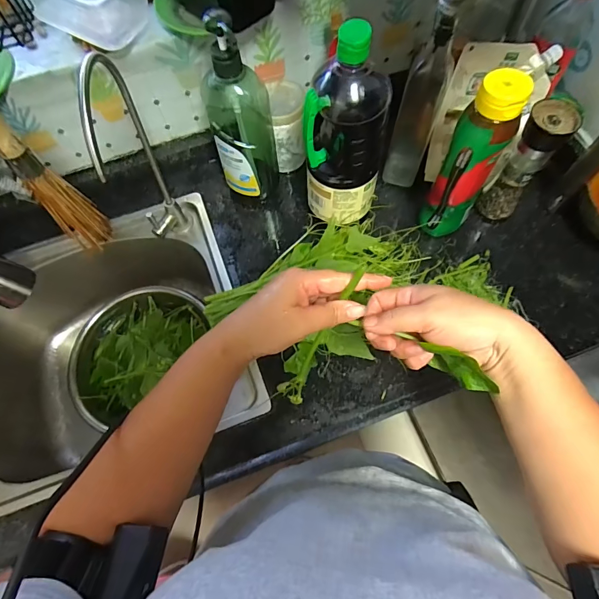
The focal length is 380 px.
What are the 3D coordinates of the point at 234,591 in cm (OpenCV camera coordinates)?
(-3.2, 14.2, 18.0)

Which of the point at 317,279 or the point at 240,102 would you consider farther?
the point at 240,102

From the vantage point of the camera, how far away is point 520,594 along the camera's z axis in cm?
19.4

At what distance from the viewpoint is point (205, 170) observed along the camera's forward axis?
700mm

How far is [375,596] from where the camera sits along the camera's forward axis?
0.603ft

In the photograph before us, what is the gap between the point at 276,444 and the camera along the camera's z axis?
20.28 inches

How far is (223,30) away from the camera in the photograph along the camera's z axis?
1.414 ft

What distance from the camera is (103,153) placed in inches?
24.62

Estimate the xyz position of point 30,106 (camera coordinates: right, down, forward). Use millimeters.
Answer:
(-374, -267, 537)

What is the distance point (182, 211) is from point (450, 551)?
0.623 m

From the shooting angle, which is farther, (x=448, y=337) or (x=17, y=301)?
(x=17, y=301)

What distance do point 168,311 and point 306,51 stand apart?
50.8 centimetres

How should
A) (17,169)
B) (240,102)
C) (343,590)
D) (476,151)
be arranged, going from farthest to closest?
(240,102) > (476,151) > (17,169) > (343,590)

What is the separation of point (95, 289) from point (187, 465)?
63.7cm

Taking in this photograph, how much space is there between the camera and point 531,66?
0.558 metres

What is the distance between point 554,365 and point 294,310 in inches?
7.78

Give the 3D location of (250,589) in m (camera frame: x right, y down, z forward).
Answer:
(-0.024, 0.142, 0.181)

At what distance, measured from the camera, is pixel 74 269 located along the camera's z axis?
762 millimetres

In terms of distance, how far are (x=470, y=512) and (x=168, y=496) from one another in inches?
10.11

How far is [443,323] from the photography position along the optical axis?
29.4 centimetres

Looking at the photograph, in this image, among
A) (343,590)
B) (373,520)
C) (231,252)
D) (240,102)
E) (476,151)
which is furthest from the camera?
(231,252)

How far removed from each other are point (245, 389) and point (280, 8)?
0.548 meters

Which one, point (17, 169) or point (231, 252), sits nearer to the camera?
point (17, 169)
